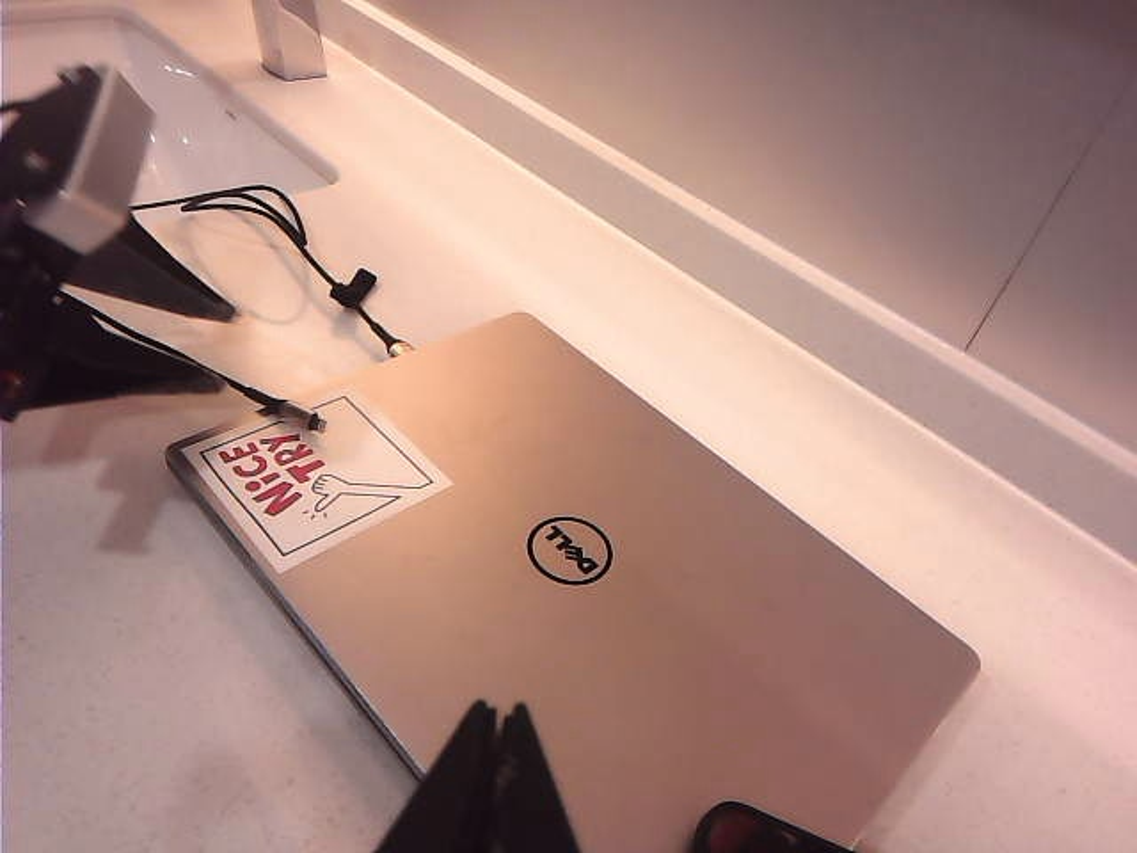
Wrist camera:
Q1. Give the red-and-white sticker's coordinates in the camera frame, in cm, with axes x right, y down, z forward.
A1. (-12.8, 3.0, 37.6)

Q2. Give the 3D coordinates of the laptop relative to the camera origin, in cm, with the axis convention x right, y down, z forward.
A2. (-3.7, 5.1, 37.7)

